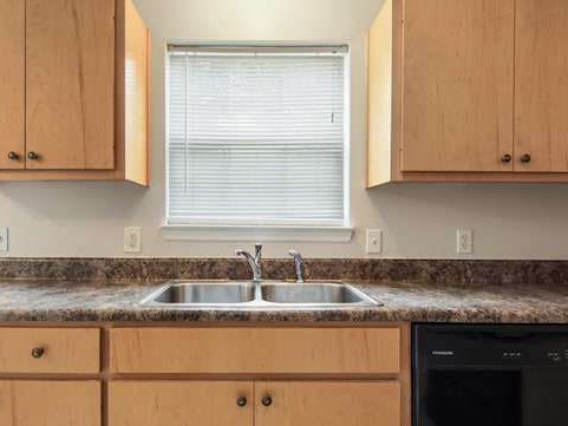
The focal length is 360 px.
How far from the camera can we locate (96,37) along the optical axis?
1386mm

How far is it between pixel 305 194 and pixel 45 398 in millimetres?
1355

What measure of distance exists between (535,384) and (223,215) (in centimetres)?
138

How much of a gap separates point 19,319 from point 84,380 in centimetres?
29

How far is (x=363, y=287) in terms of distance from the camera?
1616 millimetres

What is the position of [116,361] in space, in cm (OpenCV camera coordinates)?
(-54, 48, 112)

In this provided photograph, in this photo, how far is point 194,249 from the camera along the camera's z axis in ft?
5.79

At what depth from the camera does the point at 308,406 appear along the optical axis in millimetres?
1176

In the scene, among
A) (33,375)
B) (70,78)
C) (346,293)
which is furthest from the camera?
(346,293)

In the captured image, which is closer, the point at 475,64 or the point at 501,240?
the point at 475,64

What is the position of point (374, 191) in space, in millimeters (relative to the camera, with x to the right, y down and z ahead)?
(447, -106, 1835)

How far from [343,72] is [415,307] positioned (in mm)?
1214

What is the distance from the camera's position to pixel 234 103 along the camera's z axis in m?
1.83

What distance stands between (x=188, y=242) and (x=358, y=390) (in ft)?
3.32

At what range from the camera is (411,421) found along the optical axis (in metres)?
1.22

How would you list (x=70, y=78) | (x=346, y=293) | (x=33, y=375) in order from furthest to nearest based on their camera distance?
(x=346, y=293), (x=70, y=78), (x=33, y=375)

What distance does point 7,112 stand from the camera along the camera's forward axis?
4.49 ft

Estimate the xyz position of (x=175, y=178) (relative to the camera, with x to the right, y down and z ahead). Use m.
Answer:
(-0.56, -0.18, 1.81)

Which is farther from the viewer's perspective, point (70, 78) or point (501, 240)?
point (501, 240)

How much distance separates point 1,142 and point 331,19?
1.60m

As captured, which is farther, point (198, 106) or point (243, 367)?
point (198, 106)

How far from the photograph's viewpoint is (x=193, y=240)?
5.78ft

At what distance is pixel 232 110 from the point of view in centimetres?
183
